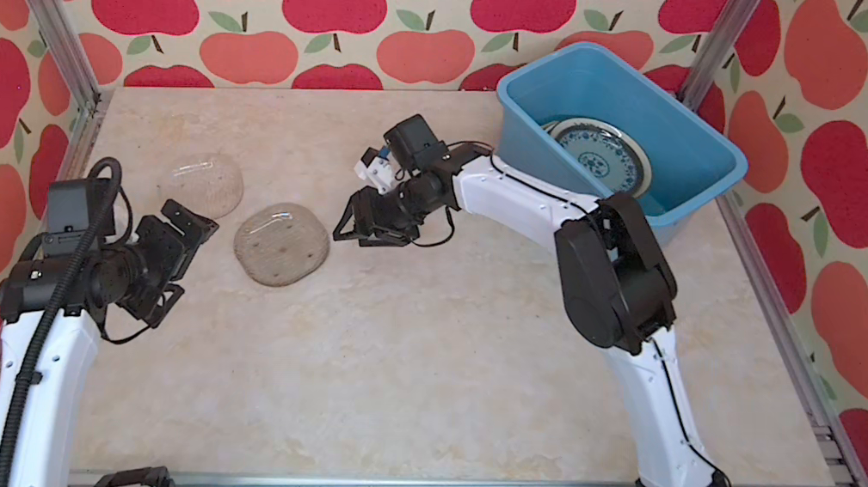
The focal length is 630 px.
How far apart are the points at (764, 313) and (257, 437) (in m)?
0.78
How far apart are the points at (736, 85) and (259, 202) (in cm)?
87.8
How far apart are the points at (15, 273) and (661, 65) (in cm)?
114.7
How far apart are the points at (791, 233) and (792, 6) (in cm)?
35.5
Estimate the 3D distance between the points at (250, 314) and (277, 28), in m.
0.52
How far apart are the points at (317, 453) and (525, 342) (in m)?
0.34
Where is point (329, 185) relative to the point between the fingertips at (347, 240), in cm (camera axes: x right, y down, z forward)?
-3.4, -8.0, 12.5
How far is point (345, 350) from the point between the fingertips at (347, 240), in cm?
16.2
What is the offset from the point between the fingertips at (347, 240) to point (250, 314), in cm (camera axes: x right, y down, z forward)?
-14.6, 10.8, -2.3
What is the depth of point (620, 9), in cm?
113.4
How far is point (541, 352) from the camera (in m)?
0.91
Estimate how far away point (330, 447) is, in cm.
82.7
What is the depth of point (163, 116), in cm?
120.4
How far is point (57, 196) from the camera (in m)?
0.59
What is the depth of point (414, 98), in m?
1.23
